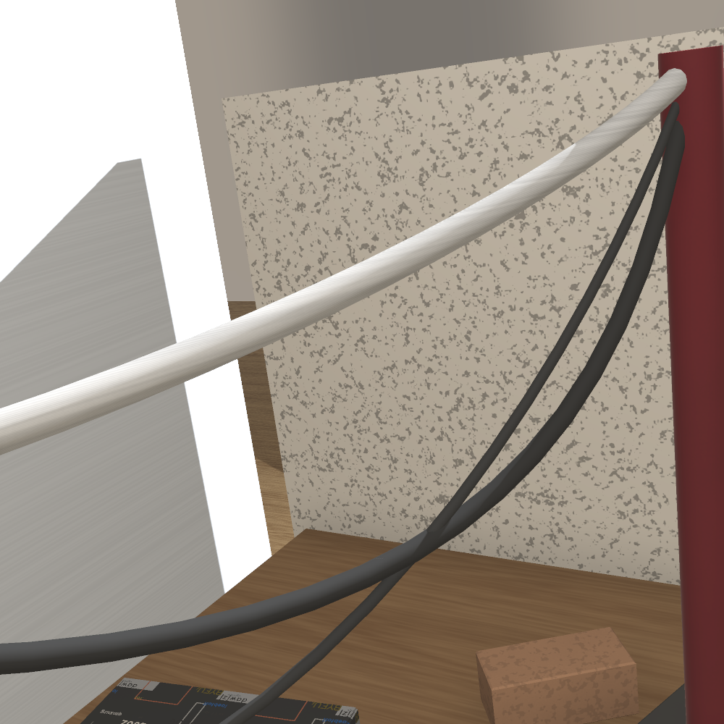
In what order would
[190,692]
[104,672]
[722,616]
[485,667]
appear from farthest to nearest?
[104,672] > [190,692] > [485,667] > [722,616]

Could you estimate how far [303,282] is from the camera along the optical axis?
0.621 m

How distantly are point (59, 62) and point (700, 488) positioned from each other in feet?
1.388

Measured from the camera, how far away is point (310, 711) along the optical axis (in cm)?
46.3

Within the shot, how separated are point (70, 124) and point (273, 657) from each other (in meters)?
0.329

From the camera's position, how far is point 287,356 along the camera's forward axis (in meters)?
0.647

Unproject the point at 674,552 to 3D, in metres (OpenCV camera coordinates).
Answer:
(0.179, 0.109, 0.545)

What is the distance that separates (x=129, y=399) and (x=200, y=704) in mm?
335

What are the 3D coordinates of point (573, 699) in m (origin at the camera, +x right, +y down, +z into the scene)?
(0.098, 0.156, 0.441)

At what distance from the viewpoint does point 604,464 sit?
55.1 cm

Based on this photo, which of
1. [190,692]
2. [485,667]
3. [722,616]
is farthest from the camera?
[190,692]

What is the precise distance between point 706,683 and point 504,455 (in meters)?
0.233

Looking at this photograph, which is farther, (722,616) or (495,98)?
(495,98)

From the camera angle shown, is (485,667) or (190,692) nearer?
(485,667)

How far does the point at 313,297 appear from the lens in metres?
0.219

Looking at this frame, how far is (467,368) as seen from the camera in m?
0.578

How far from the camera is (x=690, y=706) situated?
373mm

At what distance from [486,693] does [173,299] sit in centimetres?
33.0

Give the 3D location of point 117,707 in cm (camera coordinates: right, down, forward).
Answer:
(-12.5, 17.7, 48.7)

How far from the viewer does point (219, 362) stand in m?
0.204

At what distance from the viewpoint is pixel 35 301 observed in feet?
1.775
